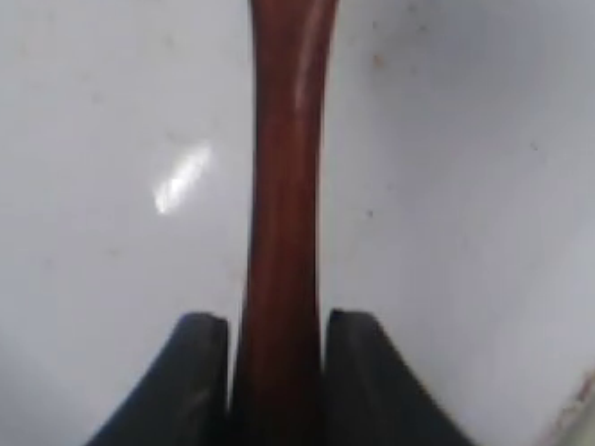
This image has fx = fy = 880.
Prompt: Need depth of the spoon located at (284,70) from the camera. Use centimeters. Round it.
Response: Its depth is about 10 centimeters.

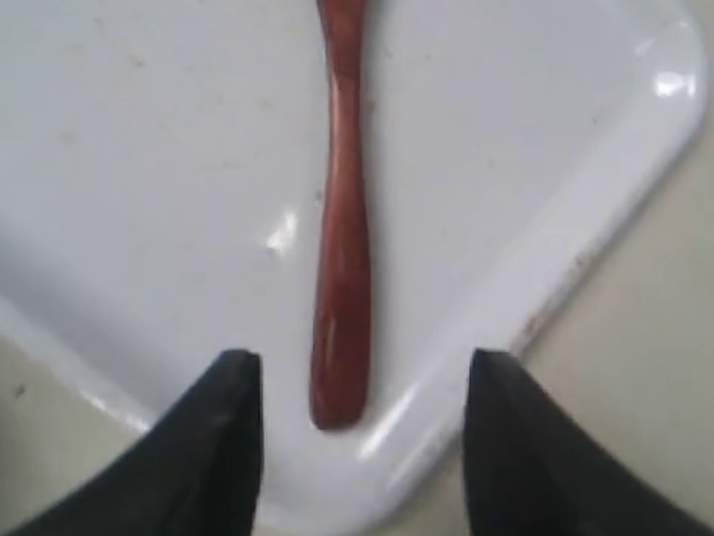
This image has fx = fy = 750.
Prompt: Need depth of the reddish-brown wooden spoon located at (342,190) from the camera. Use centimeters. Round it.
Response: Its depth is about 19 centimeters.

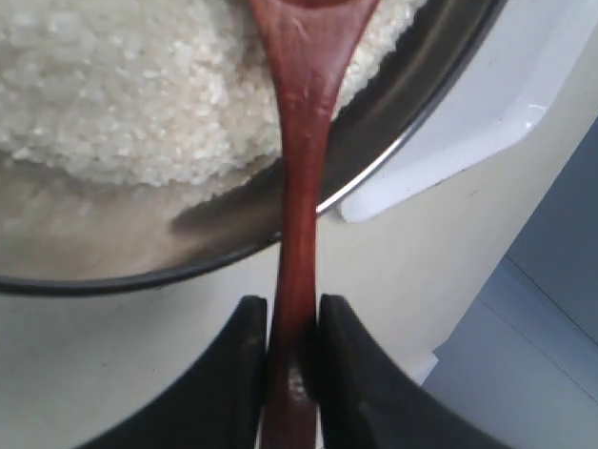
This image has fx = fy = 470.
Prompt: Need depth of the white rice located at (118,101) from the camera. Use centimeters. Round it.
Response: Its depth is about 10 centimeters.

